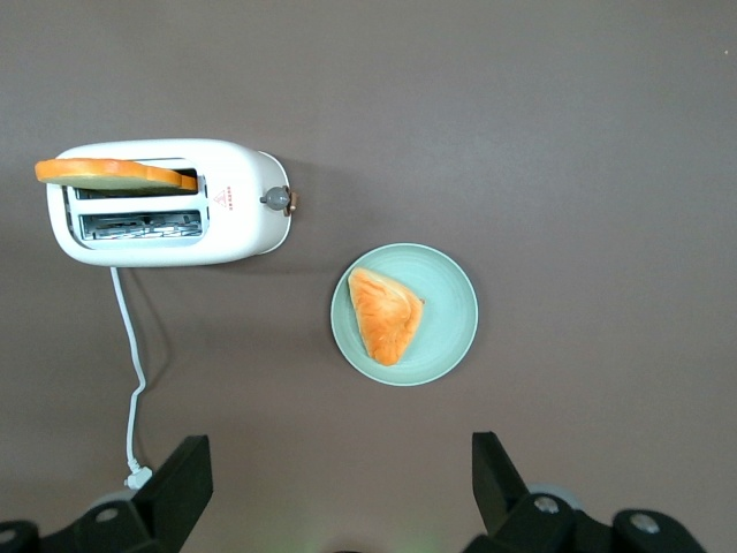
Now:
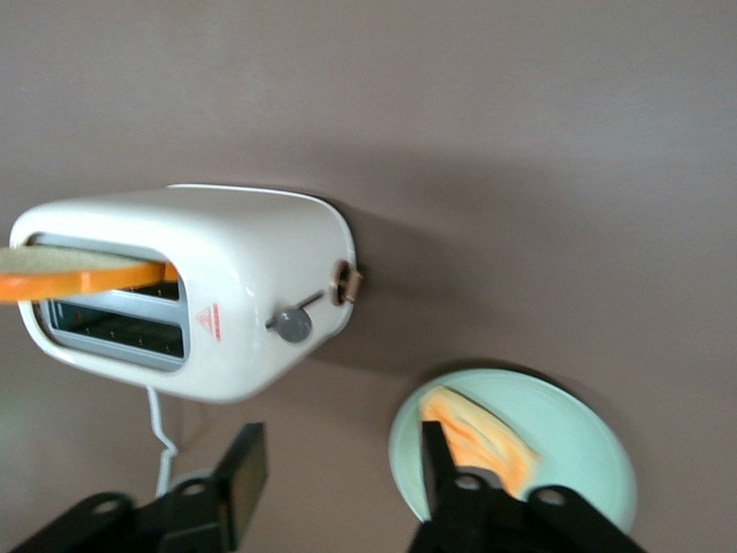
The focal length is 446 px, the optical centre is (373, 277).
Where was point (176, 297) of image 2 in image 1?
[195, 191]
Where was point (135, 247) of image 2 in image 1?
[163, 160]
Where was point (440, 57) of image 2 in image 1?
[333, 59]
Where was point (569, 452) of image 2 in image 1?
[443, 295]
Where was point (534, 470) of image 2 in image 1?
[425, 314]
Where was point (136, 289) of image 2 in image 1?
[160, 192]
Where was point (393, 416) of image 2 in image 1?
[327, 304]
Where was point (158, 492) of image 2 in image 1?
[122, 438]
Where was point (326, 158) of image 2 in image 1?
[263, 126]
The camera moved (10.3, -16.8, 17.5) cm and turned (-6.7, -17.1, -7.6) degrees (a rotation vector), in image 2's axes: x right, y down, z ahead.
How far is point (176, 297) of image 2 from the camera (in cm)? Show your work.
In image 1: (195, 191)
Lens distortion: small
Corrected for the turn = (195, 191) rotated by (6.7, 17.1, 7.6) degrees = (349, 129)
Shift in x = 349 - 176 = 173 px
Pixels from centre = 349 - 373 = -24 px
Depth = (focal length × move right - pixels from centre × move ahead) / shift = (446 × 10.3 - (-24) × 17.5) / 173 = (4593.8 - (-420)) / 173 = 5013.8 / 173 = 29.0 cm
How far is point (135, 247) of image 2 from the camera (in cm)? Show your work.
In image 1: (163, 160)
Lens distortion: small
Corrected for the turn = (163, 160) rotated by (6.7, 17.1, 7.6) degrees = (324, 97)
Shift in x = 324 - 135 = 189 px
Pixels from centre = 324 - 373 = -49 px
Depth = (focal length × move right - pixels from centre × move ahead) / shift = (446 × 10.3 - (-49) × 17.5) / 189 = (4593.8 - (-857.5)) / 189 = 5451.3 / 189 = 28.8 cm
